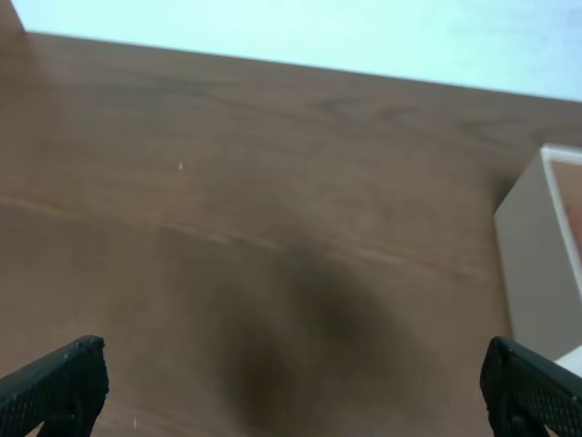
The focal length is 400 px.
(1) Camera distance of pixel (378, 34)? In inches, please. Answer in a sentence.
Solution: Pixel (378, 34) is at a depth of 22.4 inches.
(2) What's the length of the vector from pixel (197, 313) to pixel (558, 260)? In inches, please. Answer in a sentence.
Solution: The direct distance between pixel (197, 313) and pixel (558, 260) works out to 11.7 inches.
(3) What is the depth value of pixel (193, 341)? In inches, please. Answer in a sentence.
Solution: Relative to the camera, pixel (193, 341) sits at a depth of 13.3 inches.
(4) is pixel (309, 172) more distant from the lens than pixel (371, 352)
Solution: yes
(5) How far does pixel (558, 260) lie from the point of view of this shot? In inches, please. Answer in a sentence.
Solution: The distance from the camera to pixel (558, 260) comes out to 11.7 inches.
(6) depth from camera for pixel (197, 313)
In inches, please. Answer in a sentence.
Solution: The depth of pixel (197, 313) is 13.9 inches.
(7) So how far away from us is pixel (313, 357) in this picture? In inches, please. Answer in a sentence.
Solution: The image puts pixel (313, 357) at a depth of 13.1 inches.
